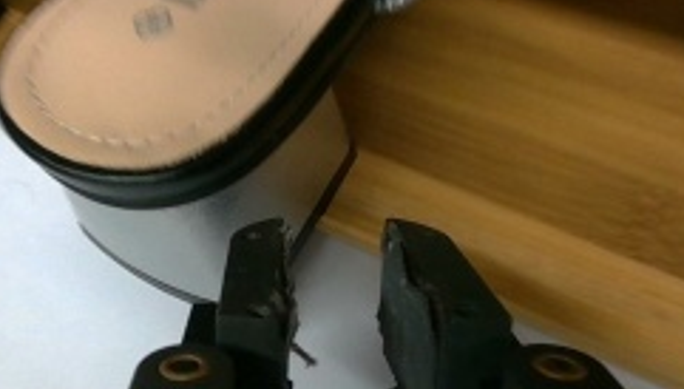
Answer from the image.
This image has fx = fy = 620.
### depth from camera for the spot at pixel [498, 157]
Approx. 6.0 inches.

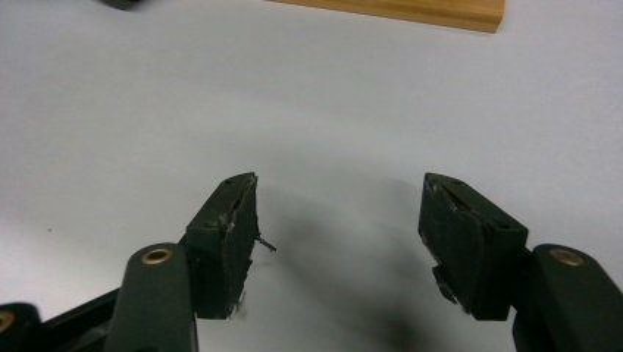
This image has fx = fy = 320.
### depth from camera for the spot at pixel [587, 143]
Approx. 5.1 inches.

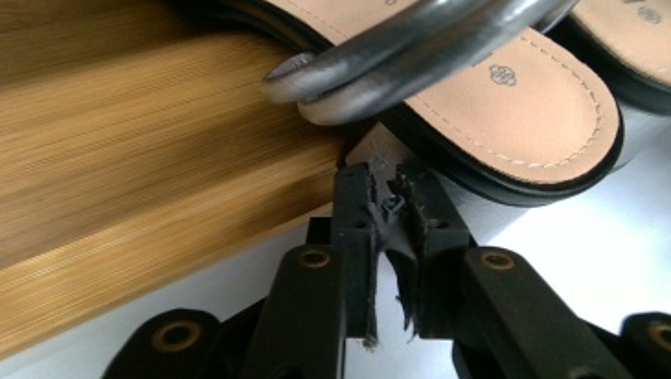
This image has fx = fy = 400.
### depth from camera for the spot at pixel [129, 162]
Approx. 5.1 inches.

